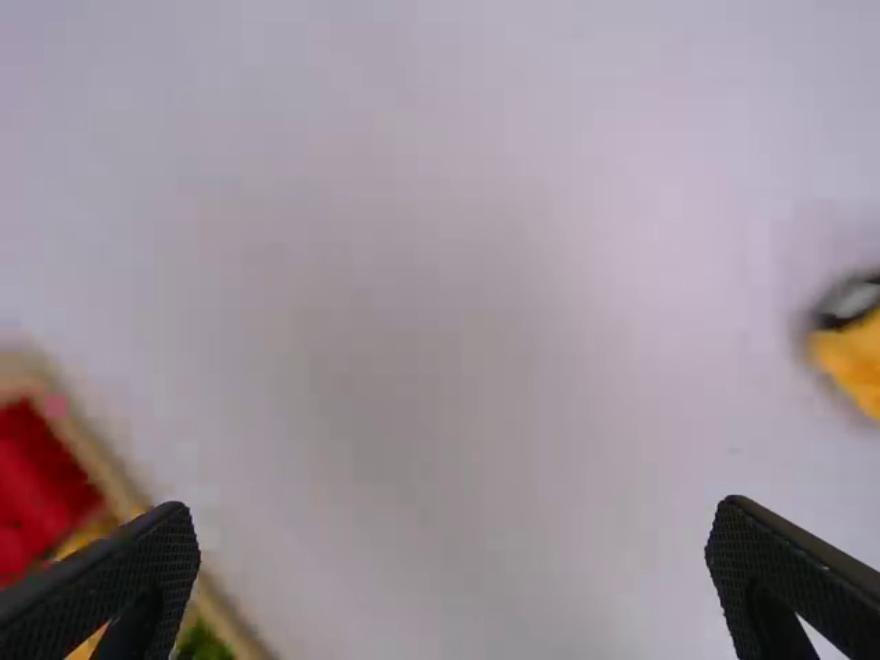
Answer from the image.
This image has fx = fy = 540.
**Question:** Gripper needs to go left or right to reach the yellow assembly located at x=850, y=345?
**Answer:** right

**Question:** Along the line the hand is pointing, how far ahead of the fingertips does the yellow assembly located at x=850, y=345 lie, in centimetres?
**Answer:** 9.3 cm

